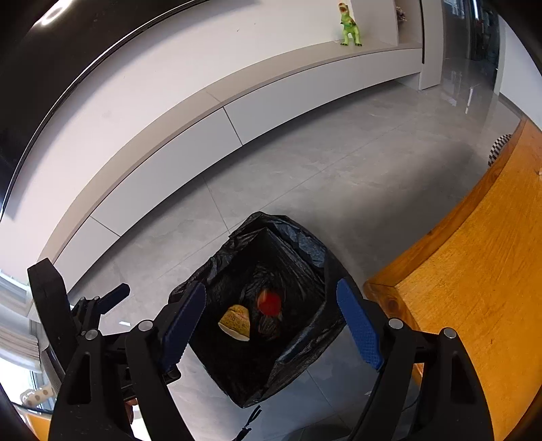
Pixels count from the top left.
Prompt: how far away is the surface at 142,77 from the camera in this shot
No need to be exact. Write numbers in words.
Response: Fifty-one centimetres

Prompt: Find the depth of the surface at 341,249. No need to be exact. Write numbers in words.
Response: Sixty centimetres

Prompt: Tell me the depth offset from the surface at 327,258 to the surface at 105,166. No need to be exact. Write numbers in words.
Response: Twenty-nine centimetres

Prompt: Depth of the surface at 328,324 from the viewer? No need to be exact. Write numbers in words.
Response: Thirty-three centimetres

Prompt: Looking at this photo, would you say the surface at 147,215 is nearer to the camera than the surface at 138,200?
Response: No

